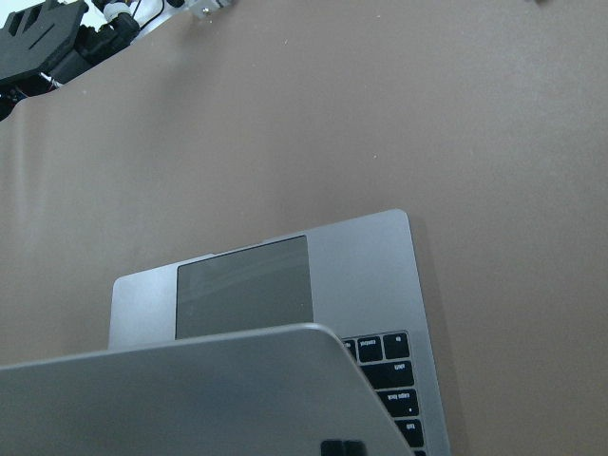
From where the picture was taken, the spot at pixel [564, 258] is about 29 centimeters away.
From the lens, the spot at pixel [459, 163] is about 34 centimeters away.
The distance from the camera to the spot at pixel [169, 303] comes out to 41 centimeters.
Given the spot at pixel [121, 285] and the spot at pixel [472, 313], the farther one from the lens is the spot at pixel [121, 285].
The spot at pixel [491, 92] appears at a camera distance of 34 centimeters.
